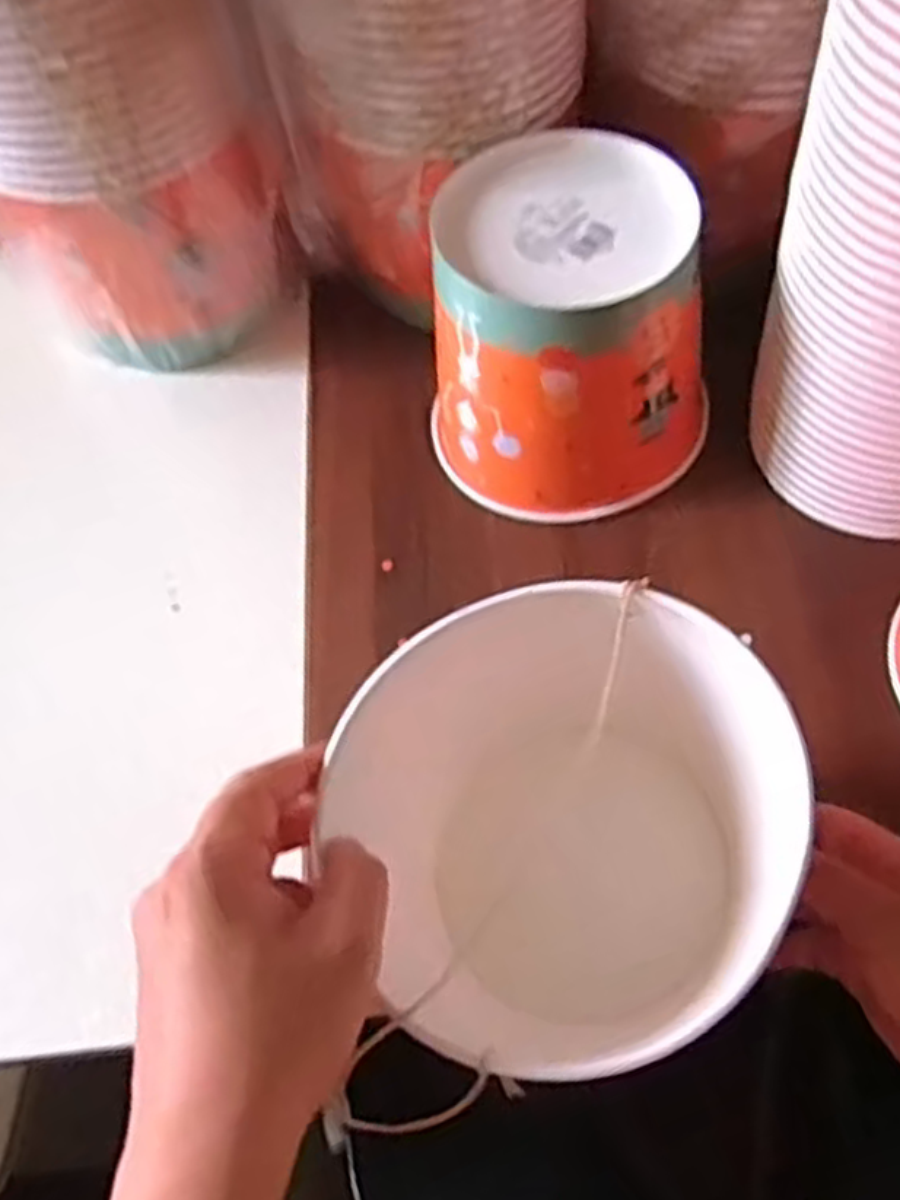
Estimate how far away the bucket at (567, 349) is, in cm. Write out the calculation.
Edge pixels: (567, 127), (567, 525)
Actual size ~ 21.3 cm
Size in pixels = 525 - 127 = 398 px
Focal length ~ 1000 px
Distance = focal length * actual size / size in pixels = 1000 * 21.3 / 398 = 53.5 cm
